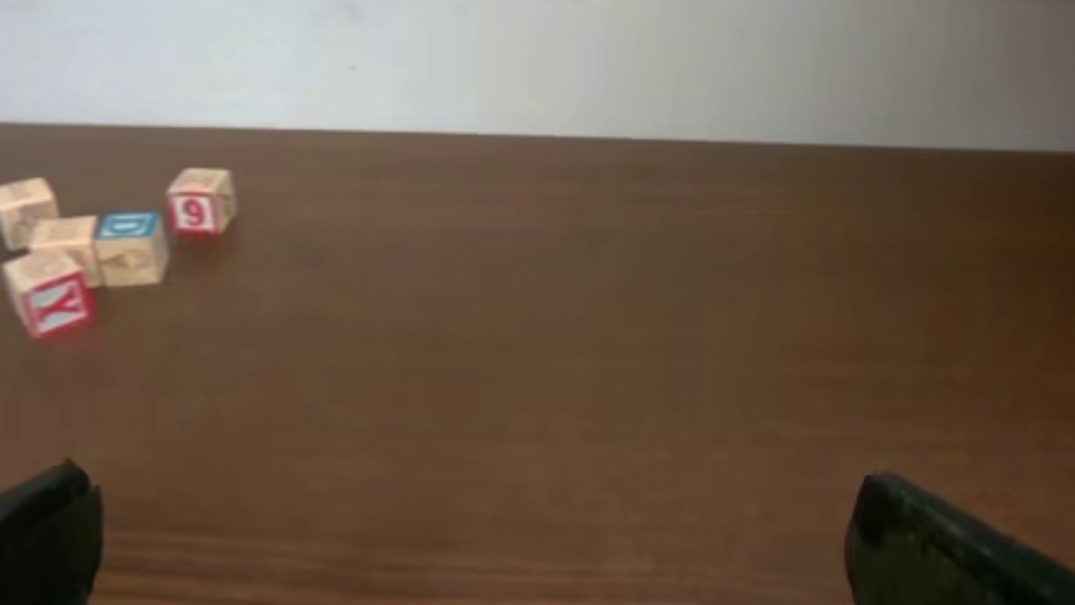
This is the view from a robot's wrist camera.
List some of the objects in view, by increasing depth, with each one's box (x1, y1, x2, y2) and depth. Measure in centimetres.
- wooden alphabet block: [2, 252, 94, 339]; 38.1 cm
- wooden alphabet block: [29, 216, 103, 288]; 41.3 cm
- wooden alphabet block: [96, 211, 168, 286]; 41.9 cm
- wooden alphabet block: [168, 168, 238, 235]; 46.9 cm

